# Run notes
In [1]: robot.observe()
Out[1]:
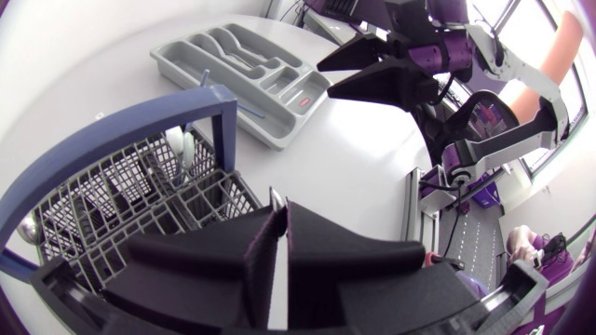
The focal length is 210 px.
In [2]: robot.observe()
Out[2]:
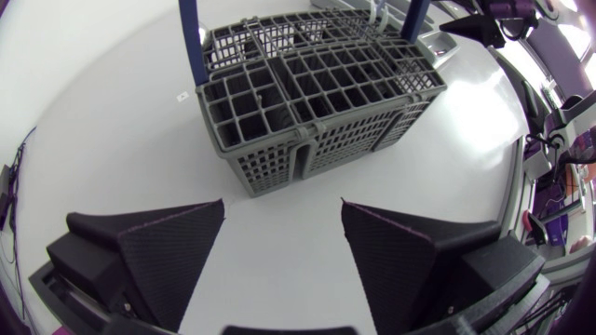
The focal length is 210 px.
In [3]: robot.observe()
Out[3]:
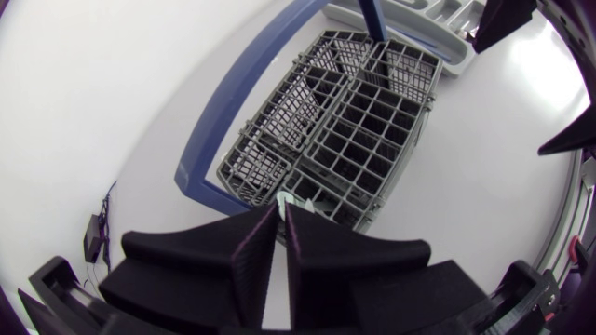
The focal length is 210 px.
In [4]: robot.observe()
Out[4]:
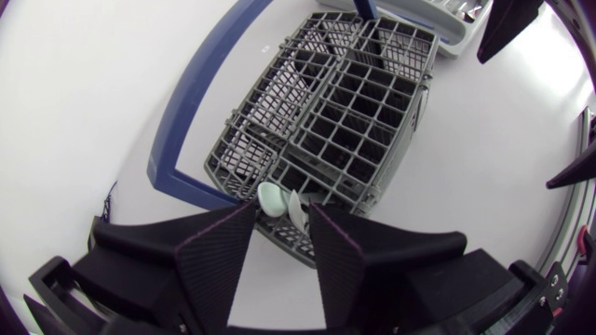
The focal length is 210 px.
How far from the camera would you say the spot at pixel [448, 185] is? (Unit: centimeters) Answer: 19.2 centimetres.
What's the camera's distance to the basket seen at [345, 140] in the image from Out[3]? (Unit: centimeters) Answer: 16.5 centimetres or so.
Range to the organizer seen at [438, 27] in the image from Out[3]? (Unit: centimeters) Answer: It's 24.7 centimetres away.
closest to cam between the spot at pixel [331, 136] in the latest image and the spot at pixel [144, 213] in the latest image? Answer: The spot at pixel [331, 136] in the latest image is closest.
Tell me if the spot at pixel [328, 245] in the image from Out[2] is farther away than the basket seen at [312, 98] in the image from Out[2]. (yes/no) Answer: yes
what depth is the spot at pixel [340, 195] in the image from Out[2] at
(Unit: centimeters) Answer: Around 23.4 centimetres.
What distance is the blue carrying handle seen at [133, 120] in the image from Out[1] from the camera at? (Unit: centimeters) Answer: 7.4 centimetres.
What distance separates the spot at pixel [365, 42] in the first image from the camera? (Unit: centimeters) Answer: Maybe 23.4 centimetres.
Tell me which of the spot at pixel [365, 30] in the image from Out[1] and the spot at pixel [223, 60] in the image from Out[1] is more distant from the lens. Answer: The spot at pixel [365, 30] in the image from Out[1] is further away.
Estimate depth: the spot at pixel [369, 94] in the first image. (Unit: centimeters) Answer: That's 18.9 centimetres.
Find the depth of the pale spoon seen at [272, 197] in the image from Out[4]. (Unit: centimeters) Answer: 12.9 centimetres.
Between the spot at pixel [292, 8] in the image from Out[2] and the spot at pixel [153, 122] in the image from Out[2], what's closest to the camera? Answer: The nearer one is the spot at pixel [153, 122] in the image from Out[2].
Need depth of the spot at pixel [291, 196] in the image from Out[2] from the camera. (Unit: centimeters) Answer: Roughly 23.2 centimetres.
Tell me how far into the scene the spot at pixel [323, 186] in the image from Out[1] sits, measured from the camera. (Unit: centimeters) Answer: About 35.7 centimetres from the camera.
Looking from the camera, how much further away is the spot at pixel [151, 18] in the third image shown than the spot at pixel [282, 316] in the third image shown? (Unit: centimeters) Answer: It's 17.3 centimetres deeper.
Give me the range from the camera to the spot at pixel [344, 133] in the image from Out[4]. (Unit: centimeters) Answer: 14.7 centimetres, roughly.
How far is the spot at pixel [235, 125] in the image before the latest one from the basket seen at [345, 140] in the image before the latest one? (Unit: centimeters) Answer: About 28.5 centimetres.
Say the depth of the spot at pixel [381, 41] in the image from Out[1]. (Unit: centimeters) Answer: Looks like 22.2 centimetres.
